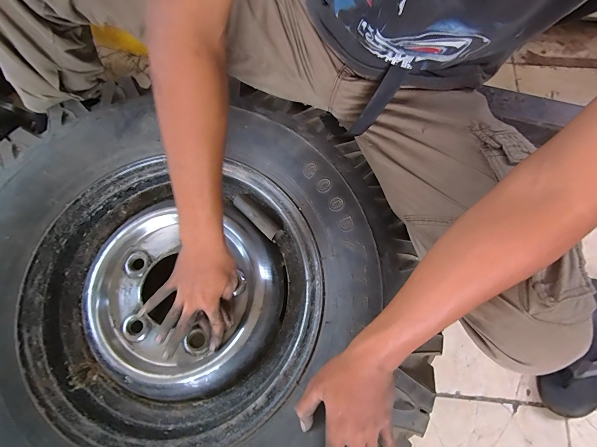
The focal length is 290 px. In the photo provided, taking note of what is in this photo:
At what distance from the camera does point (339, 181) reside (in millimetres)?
441

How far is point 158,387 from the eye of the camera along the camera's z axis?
39.8 centimetres

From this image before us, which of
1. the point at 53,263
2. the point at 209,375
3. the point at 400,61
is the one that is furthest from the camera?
the point at 53,263

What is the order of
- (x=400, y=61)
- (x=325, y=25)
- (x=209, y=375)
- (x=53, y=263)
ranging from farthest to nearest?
(x=53, y=263), (x=209, y=375), (x=325, y=25), (x=400, y=61)

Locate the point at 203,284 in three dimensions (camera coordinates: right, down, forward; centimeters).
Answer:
(-12.6, 8.1, 38.0)

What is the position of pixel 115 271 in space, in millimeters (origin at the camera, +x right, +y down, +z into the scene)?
(-289, 75, 453)

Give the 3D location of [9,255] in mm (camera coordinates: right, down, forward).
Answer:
(-424, 47, 421)

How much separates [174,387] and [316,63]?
1.621 ft

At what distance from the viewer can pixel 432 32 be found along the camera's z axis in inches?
9.60

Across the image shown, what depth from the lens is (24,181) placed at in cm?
43.6

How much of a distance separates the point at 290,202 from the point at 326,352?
0.749ft

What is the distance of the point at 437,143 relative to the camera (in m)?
0.353

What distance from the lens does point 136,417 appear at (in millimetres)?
409

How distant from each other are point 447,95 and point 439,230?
0.598 feet

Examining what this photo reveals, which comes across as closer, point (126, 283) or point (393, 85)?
point (393, 85)

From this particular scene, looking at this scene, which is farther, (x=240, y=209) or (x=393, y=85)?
(x=240, y=209)

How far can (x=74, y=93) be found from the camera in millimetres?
473

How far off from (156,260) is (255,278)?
0.539 ft

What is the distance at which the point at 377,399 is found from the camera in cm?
32.6

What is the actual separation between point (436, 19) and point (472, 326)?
0.305 m

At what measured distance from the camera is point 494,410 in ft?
1.744

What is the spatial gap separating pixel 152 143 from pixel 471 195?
1.562ft
